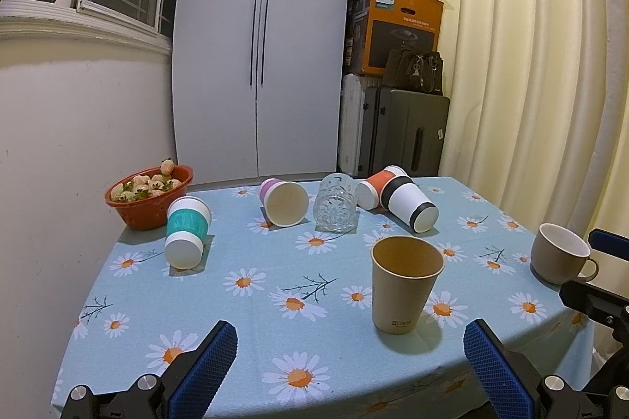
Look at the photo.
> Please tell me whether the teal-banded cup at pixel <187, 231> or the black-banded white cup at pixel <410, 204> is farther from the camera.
black-banded white cup
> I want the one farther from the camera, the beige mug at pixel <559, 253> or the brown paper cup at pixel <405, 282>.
beige mug
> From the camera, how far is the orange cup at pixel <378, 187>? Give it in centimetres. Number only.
51.1
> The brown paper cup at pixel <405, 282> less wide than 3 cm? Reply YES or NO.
NO
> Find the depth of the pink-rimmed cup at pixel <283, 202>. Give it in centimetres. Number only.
44.7
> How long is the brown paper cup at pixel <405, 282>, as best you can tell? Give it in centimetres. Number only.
10.3
